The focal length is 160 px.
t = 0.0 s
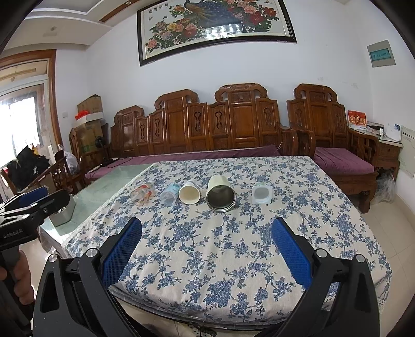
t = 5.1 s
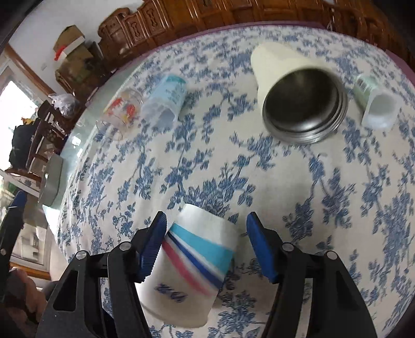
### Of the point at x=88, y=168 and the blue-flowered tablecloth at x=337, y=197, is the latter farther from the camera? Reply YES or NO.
NO

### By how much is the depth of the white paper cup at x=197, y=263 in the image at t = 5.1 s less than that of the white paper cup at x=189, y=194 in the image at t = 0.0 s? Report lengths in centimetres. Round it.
45 cm

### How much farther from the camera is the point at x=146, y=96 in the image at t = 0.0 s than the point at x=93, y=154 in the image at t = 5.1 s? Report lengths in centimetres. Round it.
137 cm

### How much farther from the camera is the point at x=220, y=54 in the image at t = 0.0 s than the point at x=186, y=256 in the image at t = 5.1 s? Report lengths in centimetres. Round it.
122 cm

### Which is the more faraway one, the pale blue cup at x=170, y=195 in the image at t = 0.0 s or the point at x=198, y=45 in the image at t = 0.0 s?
The point at x=198, y=45 in the image at t = 0.0 s

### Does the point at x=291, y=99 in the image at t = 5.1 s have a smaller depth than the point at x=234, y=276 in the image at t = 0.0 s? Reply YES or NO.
YES

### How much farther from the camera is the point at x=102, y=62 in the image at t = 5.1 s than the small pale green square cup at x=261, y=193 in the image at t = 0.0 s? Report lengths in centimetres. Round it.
71 cm

